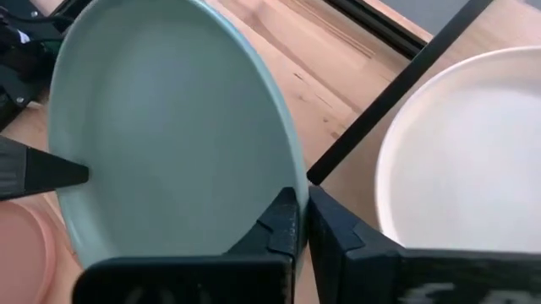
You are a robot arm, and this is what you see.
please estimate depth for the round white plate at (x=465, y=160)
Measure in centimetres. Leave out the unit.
18.2
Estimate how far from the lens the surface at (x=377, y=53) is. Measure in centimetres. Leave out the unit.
36.1
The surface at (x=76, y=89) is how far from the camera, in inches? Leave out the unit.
6.7
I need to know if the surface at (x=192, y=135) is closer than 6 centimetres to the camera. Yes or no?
no
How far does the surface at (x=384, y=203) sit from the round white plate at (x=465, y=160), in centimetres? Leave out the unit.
6.5
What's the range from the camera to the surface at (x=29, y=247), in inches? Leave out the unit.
15.8
